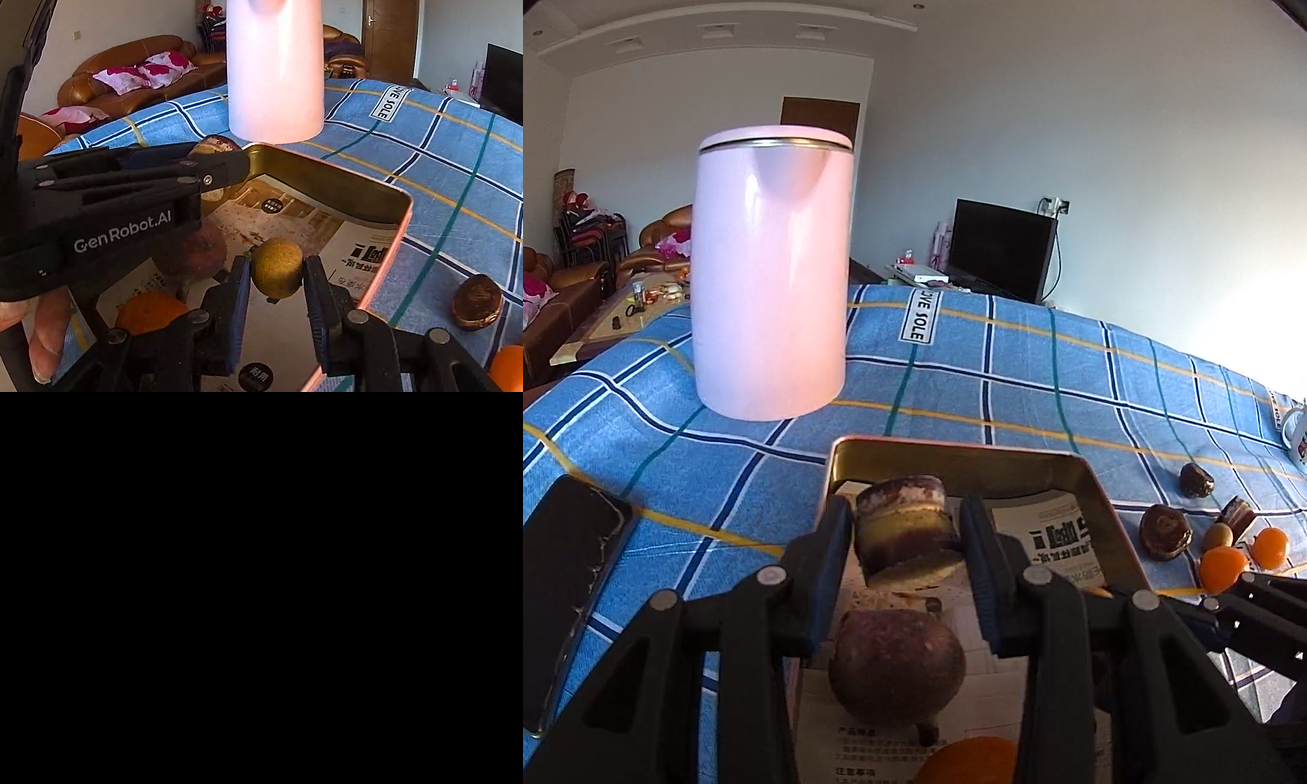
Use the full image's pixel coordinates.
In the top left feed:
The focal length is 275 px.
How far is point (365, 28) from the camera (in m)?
3.414
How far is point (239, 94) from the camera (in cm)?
33.3
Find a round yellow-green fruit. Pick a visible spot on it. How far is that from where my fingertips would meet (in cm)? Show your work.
Where the fingertips would meet: pixel (276, 268), depth ≈ 12.9 cm
Round yellow-green fruit: pixel (276, 273), depth ≈ 10.9 cm
Ahead = object depth - fingertip depth = 10.9 - 12.9 = -2.0 cm
Right of the fingertips ≈ 0.0 cm
Down from the fingertips ≈ -0.4 cm
Total distance = sqrt(ahead^2 + right^2 + down^2) = sqrt((-2.0)^2 + 0.0^2 + (-0.4)^2) = 2.0 cm
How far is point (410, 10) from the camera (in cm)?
306.1
